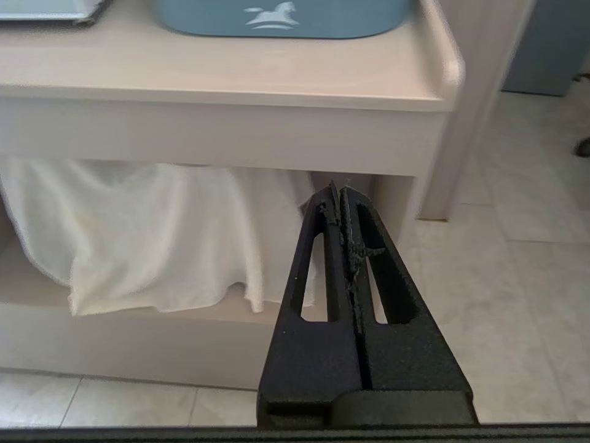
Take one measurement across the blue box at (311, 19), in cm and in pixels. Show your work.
Actual size ≈ 29.4 cm
Edge pixels: (160, 19), (404, 19)
Apparent size = 404 − 160 = 244 px
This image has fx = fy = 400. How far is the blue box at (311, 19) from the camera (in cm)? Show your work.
Distance from the camera = focal length × actual size ÷ apparent size = 400 × 29.4 ÷ 244 = 48.2 cm
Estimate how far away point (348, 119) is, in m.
0.408
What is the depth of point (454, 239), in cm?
138.4
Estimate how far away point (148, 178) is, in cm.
63.1
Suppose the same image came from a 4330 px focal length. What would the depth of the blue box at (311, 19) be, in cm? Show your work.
Distance from the camera = focal length × actual size ÷ apparent size = 4330 × 29.4 ÷ 244 = 521.7 cm
